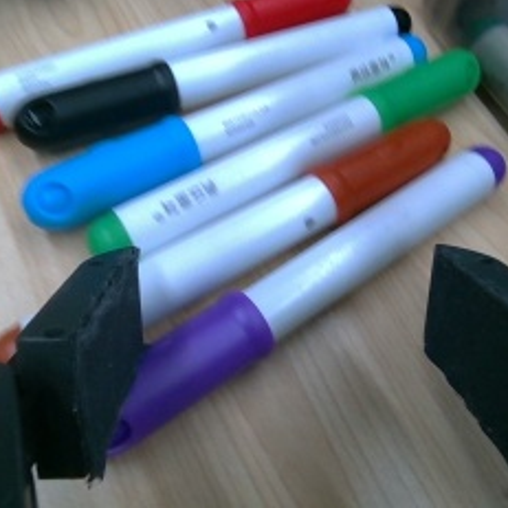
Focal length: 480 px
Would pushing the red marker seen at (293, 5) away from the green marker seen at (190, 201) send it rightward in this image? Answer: yes
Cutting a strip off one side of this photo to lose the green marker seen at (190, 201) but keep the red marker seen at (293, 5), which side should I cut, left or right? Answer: left
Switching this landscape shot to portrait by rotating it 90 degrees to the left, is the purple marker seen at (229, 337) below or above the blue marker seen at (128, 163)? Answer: above
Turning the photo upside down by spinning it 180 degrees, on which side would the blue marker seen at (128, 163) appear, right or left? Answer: right
